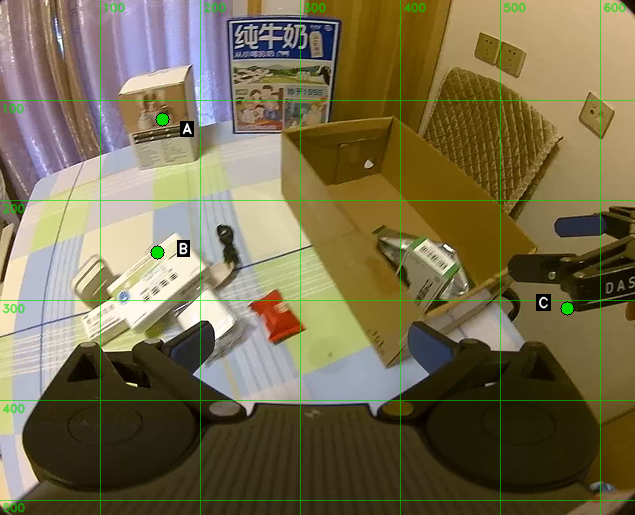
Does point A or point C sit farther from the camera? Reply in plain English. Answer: Point C is the more distant one.
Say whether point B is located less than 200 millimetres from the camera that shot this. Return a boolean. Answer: false
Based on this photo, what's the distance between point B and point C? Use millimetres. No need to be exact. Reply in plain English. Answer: About 1017 millimetres, straight-line.
